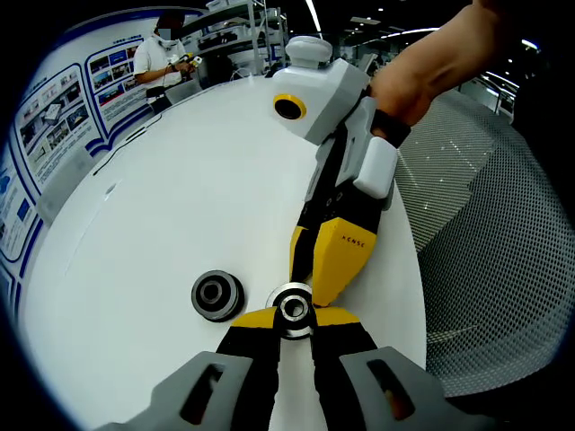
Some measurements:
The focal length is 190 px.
(1) depth from camera for point column 402, row 346
(A) 10.7 centimetres (B) 21.5 centimetres
Solution: A
(2) If you measured straight from point column 290, row 67 to point column 280, row 228 with a ruler, what would you get?
(A) 23.8 centimetres (B) 14.8 centimetres (C) 9.3 centimetres (D) 38.0 centimetres
Solution: B
(3) What's the spatial distance between point column 202, row 235 and point column 318, row 167?
(A) 14.1 centimetres (B) 7.3 centimetres
Solution: A
(4) the depth at point column 324, row 310?
(A) 3.5 centimetres (B) 10.1 centimetres (C) 7.1 centimetres (D) 5.0 centimetres
Solution: B
(5) Please determine how far apart point column 402, row 346 and point column 324, row 310 are.
(A) 25.2 centimetres (B) 43.9 centimetres (C) 14.5 centimetres (D) 8.3 centimetres
Solution: D
(6) Can you tell me which is farther away, point column 318, row 167 or point column 202, row 235?
(A) point column 202, row 235 (B) point column 318, row 167
Solution: A
(7) does point column 290, row 67 exceed 4 centimetres in distance from the camera
(A) Yes (B) No
Solution: A
(8) what depth is point column 280, row 228 at
(A) 35.5 centimetres (B) 19.3 centimetres (C) 10.4 centimetres
Solution: B
